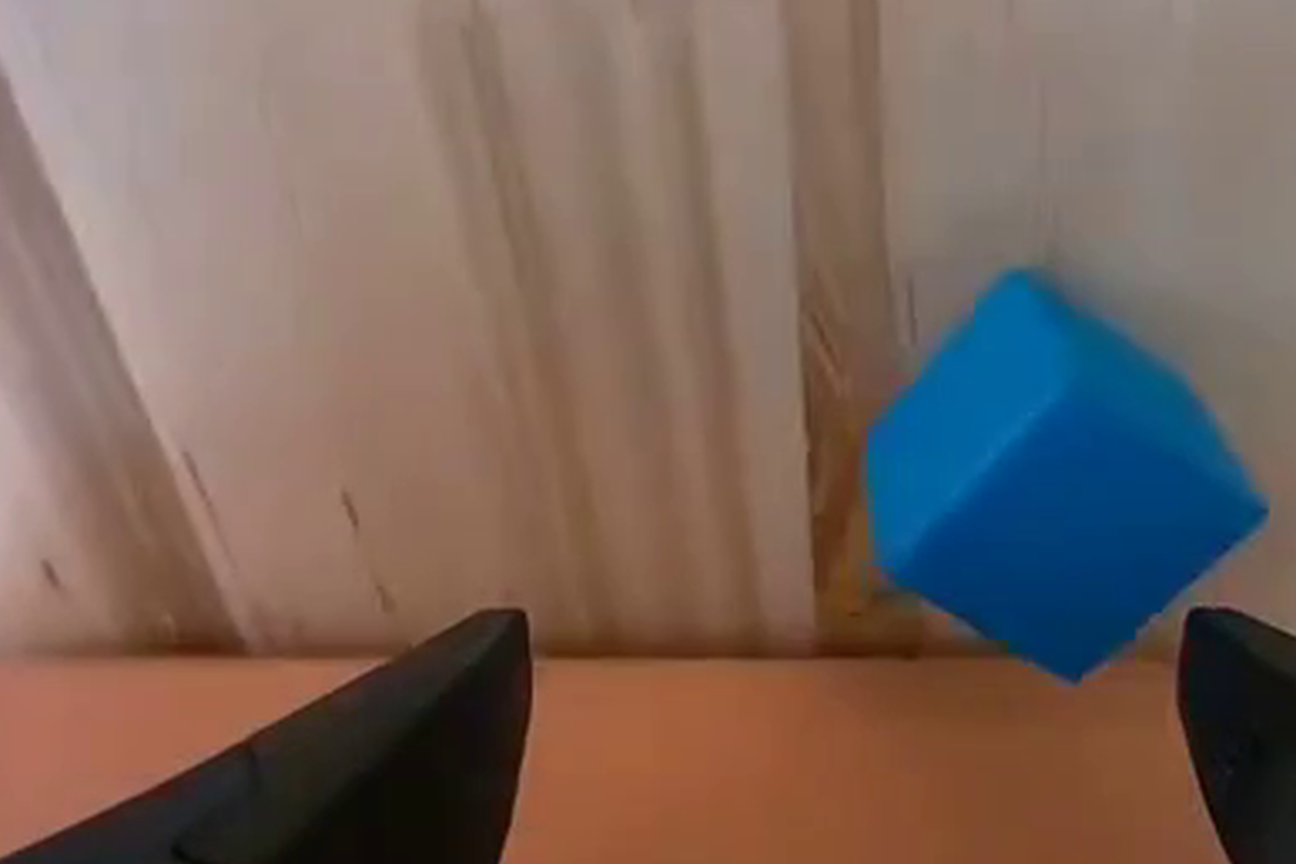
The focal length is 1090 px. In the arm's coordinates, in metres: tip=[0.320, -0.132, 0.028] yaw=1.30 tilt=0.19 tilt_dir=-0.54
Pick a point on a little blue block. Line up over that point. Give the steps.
Little blue block: at (1059, 480)
Going straight down, the gripper lands at: (863, 550)
Error right in the image ≈ 0.020 m
Error up in the image ≈ 0.015 m
Image right, in the arm's axes = (cos(yaw), sin(yaw)) = (cos(1.30), sin(1.30)) = (0.267, 0.964)
Image up, in the arm's axes = (-sin(yaw), cos(yaw)) = (-0.964, 0.267)
Move = error right × image right + error up × image up = 0.020 × (0.267, 0.964) + 0.015 × (-0.964, 0.267) = (-0.009, 0.023) m
Target = tip + move = (0.320, -0.132) + (-0.009, 0.023) = (0.311, -0.109) m
Distance to move = √((-0.009)² + 0.023²) = 0.025 m
Lined up before moving (within 0.02 m)? 0.025 ≥ 0.02, so no
